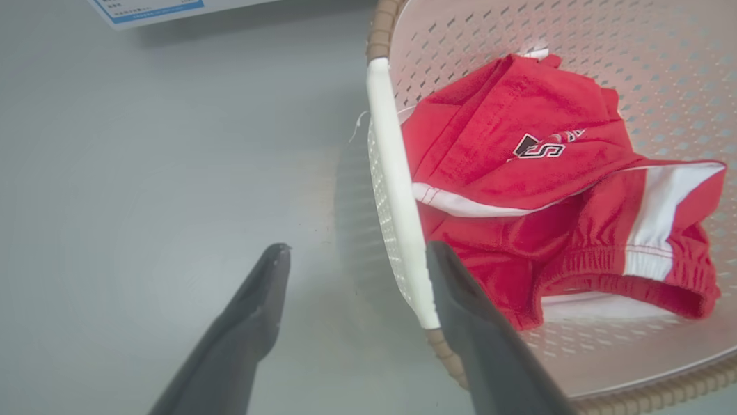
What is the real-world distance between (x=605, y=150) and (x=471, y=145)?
0.090 m

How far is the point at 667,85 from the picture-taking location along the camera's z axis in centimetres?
30.0

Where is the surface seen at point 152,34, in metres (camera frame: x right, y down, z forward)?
(-0.192, -0.154, 0.305)

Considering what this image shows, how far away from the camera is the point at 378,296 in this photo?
28.8 centimetres

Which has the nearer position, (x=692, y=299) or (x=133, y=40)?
(x=692, y=299)

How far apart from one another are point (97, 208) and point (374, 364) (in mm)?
269

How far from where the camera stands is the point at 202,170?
0.294 metres

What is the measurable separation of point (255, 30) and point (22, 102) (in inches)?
8.32

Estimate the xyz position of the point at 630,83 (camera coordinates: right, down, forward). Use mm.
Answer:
(246, -116, 322)

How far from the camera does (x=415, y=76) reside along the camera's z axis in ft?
0.845

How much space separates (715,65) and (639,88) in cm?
5.9

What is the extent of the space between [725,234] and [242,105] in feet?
1.380

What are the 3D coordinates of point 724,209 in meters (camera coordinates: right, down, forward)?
(0.296, 0.001, 0.274)

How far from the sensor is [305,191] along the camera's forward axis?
30.0cm

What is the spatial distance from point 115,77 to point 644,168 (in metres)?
0.415

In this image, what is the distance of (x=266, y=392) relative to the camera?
0.266 metres

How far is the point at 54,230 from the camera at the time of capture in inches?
11.06

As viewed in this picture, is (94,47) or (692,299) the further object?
(94,47)

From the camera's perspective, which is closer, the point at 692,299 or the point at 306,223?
the point at 692,299

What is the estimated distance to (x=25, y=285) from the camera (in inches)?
10.86

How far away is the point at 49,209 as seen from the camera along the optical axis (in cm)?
28.3
